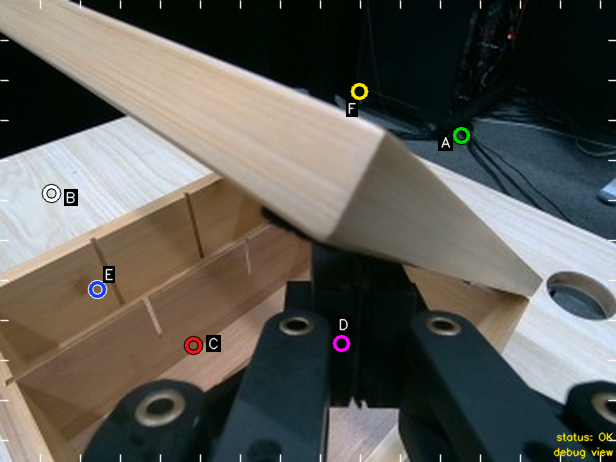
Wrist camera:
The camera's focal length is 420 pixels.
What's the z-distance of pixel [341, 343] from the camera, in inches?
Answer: Approximately 3.1in.
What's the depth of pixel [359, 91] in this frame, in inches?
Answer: Approximately 77.3in.
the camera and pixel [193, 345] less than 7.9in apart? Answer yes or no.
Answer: No.
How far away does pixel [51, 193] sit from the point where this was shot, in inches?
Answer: Approximately 17.1in.
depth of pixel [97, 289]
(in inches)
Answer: Approximately 11.2in.
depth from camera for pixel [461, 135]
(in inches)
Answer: Approximately 74.4in.
